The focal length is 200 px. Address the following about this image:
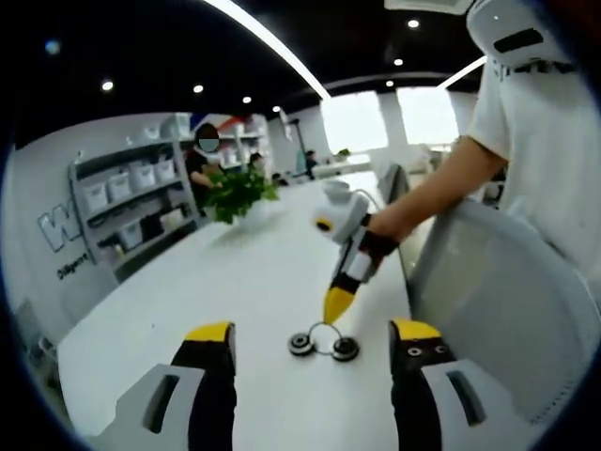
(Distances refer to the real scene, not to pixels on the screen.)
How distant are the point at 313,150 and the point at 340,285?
4970 millimetres

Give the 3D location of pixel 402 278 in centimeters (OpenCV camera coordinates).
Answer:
(19.7, 9.9, 37.1)

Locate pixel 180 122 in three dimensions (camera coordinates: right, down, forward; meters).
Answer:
(-1.798, -1.538, 2.119)

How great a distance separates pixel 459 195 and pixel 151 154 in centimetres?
302.8

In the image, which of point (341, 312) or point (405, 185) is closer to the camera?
point (341, 312)

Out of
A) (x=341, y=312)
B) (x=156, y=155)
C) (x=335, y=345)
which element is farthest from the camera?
(x=156, y=155)

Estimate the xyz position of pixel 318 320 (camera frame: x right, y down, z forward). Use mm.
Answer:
(21, 159, 327)

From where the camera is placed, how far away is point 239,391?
8.27 inches

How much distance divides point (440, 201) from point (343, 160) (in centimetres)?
412.4

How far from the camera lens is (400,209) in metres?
0.276

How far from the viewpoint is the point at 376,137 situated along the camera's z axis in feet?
14.952

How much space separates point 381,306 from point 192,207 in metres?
2.412

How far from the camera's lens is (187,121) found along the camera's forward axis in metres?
2.280

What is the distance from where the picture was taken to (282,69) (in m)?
3.020

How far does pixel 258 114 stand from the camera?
14.502 feet

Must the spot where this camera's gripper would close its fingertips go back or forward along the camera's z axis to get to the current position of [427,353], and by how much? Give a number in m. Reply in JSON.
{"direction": "back", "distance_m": 0.052}

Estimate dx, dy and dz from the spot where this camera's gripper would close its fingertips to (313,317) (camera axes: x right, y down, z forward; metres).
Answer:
(0.008, 0.099, 0.224)

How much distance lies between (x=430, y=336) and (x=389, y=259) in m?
0.393

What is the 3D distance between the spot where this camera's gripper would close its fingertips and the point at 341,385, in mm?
173

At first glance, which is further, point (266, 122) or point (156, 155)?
point (266, 122)

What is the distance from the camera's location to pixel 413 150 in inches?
172.36

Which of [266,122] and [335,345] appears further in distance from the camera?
[266,122]

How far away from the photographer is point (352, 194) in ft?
0.898

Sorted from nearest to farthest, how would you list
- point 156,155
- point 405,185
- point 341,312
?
point 341,312 → point 405,185 → point 156,155

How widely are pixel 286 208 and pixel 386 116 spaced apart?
4.734 metres

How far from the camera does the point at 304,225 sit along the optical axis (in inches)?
31.90

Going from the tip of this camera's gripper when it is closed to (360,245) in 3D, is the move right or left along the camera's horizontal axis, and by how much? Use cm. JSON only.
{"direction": "right", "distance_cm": 6.3}
